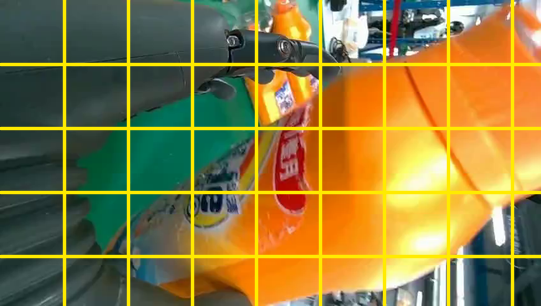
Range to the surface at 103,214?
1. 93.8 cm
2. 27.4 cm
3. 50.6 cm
2.
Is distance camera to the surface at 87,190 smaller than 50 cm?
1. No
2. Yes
2.
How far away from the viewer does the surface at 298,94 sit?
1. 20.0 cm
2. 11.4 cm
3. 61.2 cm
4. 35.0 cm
3.
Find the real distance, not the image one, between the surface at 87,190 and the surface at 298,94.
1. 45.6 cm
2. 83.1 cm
1.
